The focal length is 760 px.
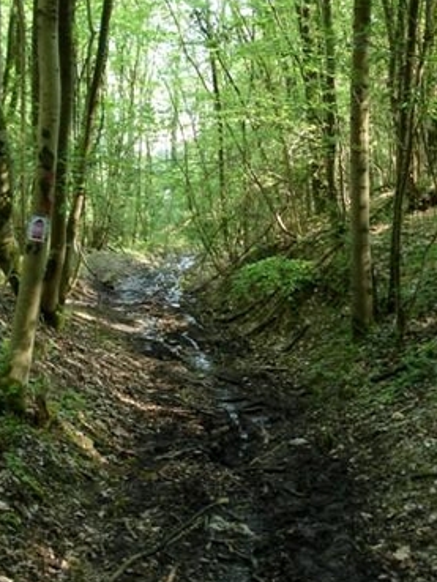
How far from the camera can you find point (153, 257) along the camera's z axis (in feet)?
126

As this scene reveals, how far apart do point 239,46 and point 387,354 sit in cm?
970

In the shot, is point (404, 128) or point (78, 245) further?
point (78, 245)

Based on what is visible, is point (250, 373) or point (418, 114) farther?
point (250, 373)

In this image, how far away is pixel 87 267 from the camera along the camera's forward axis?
1050 inches

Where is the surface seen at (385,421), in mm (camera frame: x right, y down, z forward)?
(1967, 1540, 8906)

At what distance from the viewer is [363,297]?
11.4m

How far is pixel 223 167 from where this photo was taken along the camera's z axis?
20.9 meters

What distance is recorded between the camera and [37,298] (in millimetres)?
8116

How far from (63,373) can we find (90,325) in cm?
459

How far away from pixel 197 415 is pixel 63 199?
4059 millimetres

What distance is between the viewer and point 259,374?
41.0ft

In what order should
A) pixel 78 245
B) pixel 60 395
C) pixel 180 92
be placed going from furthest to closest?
1. pixel 180 92
2. pixel 78 245
3. pixel 60 395

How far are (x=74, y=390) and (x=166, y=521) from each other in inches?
131

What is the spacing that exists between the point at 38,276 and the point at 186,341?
778cm

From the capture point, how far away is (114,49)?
3219 cm

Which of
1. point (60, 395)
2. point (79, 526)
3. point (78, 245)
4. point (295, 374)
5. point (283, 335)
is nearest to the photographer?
point (79, 526)

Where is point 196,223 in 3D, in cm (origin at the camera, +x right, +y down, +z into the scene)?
(-66, -205, 2293)

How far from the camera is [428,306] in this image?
11.1m

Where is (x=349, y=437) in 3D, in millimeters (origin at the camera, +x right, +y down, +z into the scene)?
(1556, 1744, 9004)

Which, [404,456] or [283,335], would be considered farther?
[283,335]

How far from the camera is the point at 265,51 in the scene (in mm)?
16136

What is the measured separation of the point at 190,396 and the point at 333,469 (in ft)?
11.3
